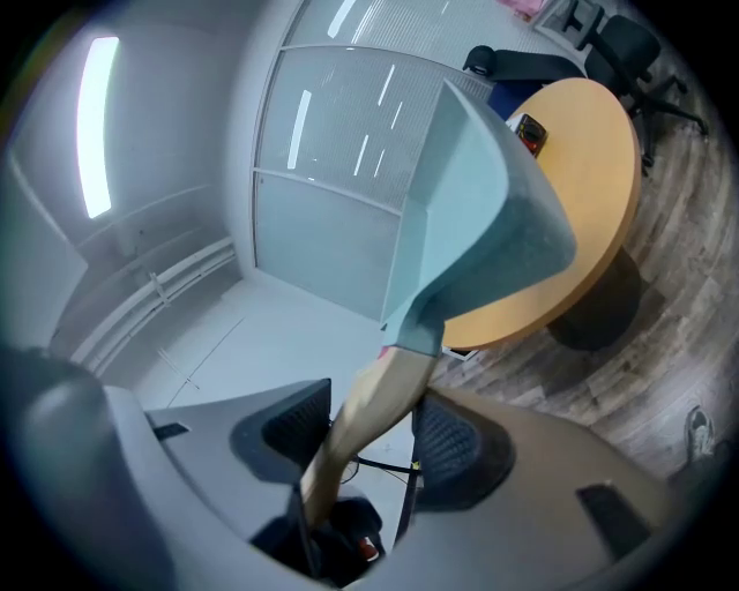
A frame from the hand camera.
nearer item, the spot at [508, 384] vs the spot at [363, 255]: the spot at [508, 384]
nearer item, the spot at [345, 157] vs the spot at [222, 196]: the spot at [345, 157]
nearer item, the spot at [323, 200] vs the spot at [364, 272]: the spot at [323, 200]
